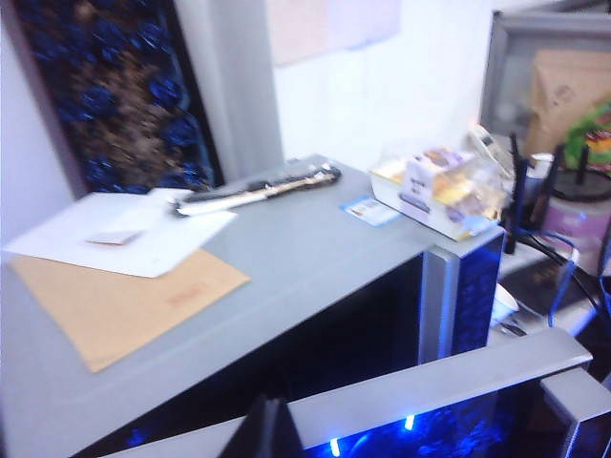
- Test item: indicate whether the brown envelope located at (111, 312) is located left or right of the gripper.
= left
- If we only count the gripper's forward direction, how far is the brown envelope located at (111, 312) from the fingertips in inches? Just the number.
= 8.9
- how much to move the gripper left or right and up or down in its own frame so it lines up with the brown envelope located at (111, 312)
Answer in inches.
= left by 6.5 / down by 6.4
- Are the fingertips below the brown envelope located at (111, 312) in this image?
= yes
